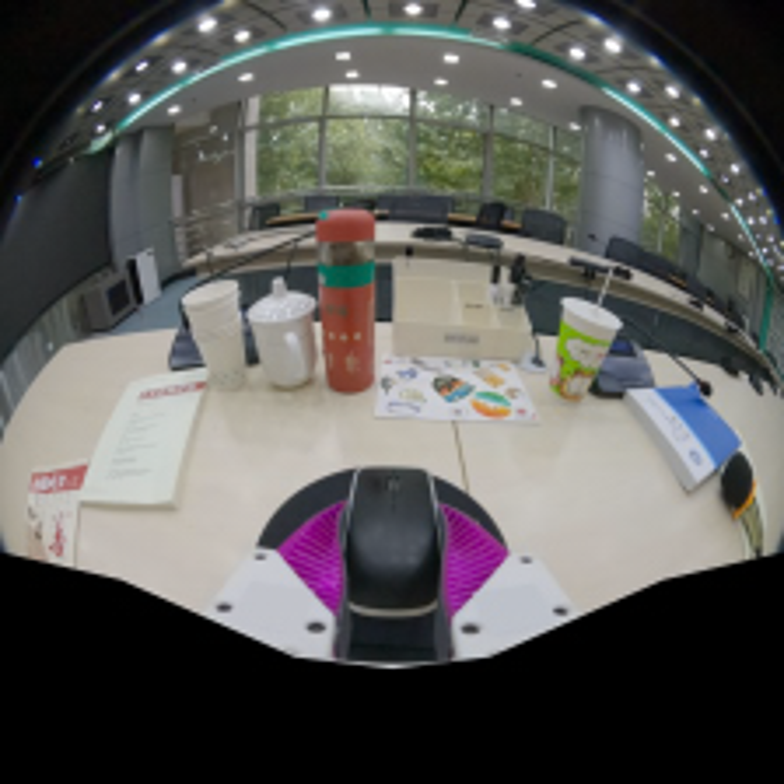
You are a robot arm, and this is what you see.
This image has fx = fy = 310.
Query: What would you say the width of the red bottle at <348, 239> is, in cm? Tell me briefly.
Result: From the image, the width of the red bottle at <348, 239> is estimated at 5.9 centimeters.
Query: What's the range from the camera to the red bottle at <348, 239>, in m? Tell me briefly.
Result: Along the camera's viewing axis, the red bottle at <348, 239> is 0.285 meters out.
